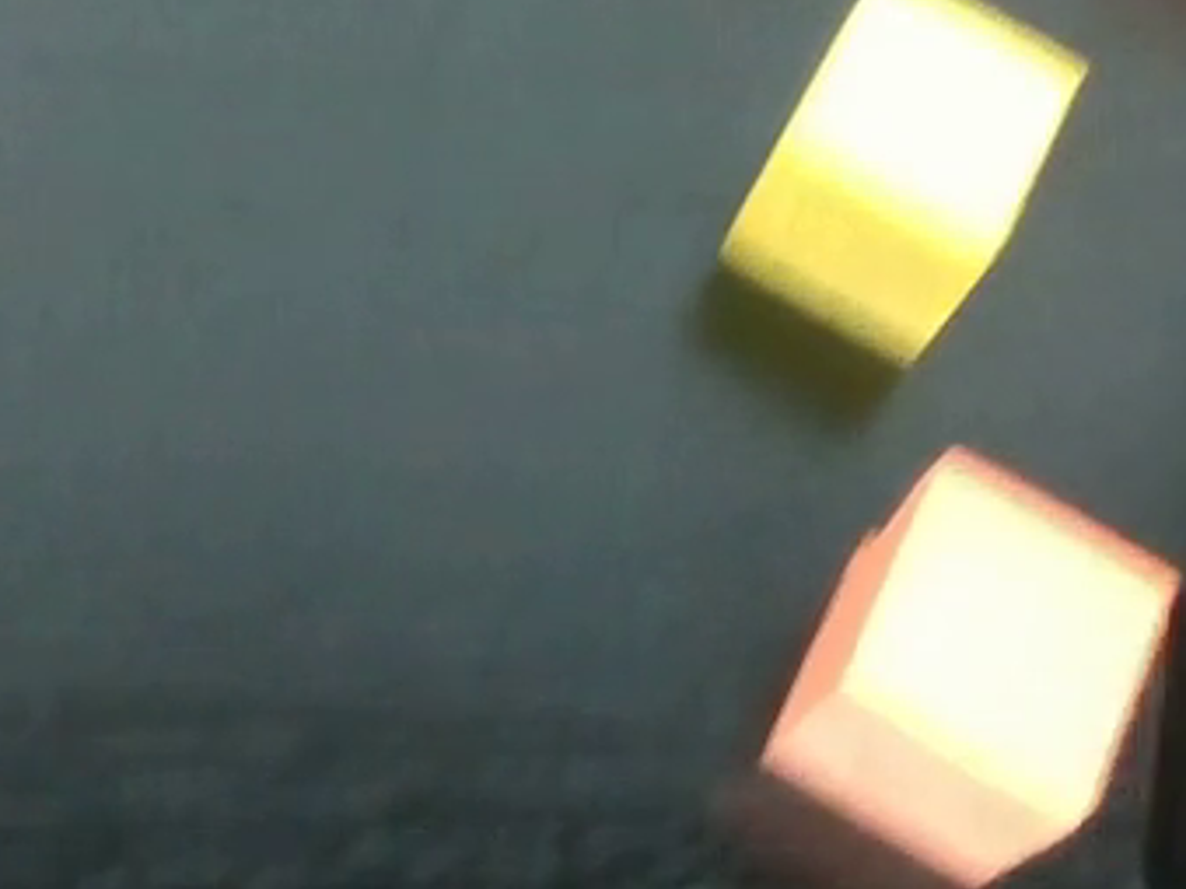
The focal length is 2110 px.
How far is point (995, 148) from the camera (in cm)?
32.3
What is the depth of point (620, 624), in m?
0.317
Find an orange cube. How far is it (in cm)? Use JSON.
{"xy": [960, 705], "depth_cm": 27.7}
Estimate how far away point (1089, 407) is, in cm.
34.8
